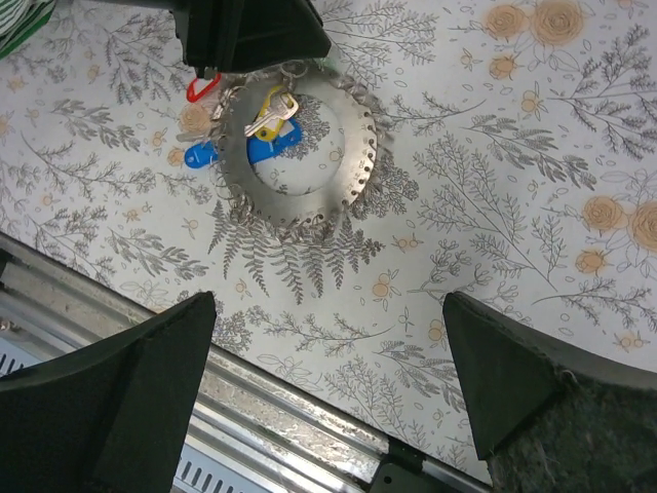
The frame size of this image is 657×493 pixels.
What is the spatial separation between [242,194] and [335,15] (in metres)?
0.178

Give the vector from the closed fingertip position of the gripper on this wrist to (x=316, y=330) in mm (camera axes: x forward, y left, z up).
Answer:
(199, 13, -50)

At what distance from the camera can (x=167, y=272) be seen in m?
0.372

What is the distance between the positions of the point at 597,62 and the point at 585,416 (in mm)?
351

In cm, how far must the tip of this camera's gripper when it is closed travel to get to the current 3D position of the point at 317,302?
20.1

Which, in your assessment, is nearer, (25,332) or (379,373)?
(379,373)

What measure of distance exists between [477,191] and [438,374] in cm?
15.4

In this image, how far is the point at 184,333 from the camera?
119 mm

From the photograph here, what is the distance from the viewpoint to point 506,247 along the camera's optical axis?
0.325 meters

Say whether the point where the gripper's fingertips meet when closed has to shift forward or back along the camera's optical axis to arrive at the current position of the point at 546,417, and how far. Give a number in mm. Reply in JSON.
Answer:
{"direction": "back", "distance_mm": 69}

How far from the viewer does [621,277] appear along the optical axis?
311 millimetres

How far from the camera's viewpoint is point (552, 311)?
0.318 m

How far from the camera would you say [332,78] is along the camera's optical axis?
350 millimetres

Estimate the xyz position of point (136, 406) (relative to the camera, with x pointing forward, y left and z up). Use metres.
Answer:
(0.090, 0.044, -0.035)

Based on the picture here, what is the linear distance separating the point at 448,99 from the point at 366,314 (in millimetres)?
194

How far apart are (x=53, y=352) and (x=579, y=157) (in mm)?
506

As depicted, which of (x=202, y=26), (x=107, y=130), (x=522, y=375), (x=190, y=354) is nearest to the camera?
(x=522, y=375)

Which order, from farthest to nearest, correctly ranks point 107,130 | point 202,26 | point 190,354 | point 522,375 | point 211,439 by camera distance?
point 107,130, point 211,439, point 202,26, point 190,354, point 522,375

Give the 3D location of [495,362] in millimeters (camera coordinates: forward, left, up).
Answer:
(106, -43, -29)

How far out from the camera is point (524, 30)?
0.328 meters

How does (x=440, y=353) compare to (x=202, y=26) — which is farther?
(x=440, y=353)

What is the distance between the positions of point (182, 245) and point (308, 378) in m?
0.166

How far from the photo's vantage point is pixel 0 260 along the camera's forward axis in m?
0.398

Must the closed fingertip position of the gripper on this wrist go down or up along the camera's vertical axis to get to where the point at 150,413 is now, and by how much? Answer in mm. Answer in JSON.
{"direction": "down", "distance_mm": 21}

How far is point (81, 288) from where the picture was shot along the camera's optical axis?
386mm

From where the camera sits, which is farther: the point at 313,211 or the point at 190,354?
the point at 313,211

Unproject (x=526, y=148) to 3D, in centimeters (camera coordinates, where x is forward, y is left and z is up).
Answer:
(32.5, -15.8, 8.4)
